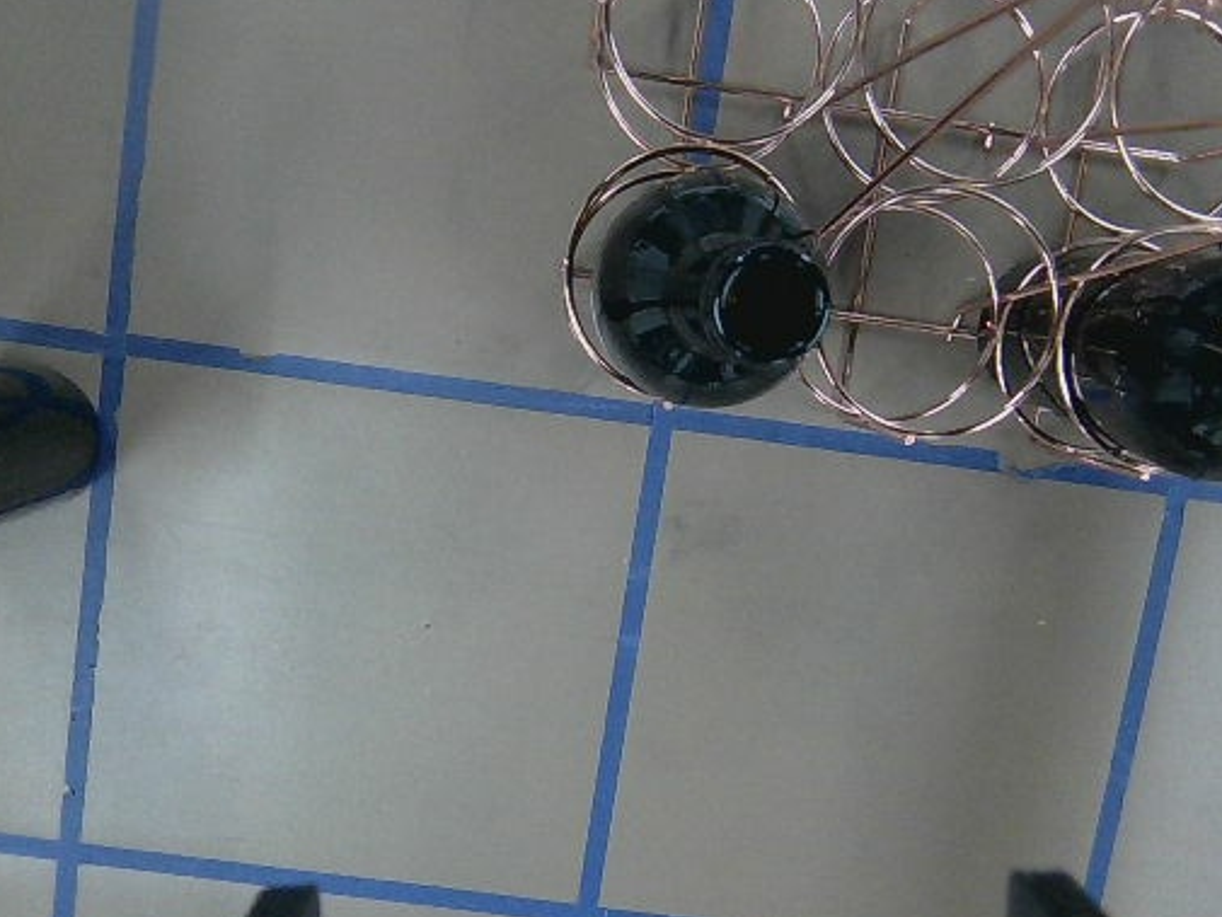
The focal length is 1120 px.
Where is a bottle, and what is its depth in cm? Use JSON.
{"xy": [710, 284], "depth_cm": 25.0}
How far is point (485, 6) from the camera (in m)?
0.478
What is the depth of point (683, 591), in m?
0.512
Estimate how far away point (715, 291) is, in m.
0.244
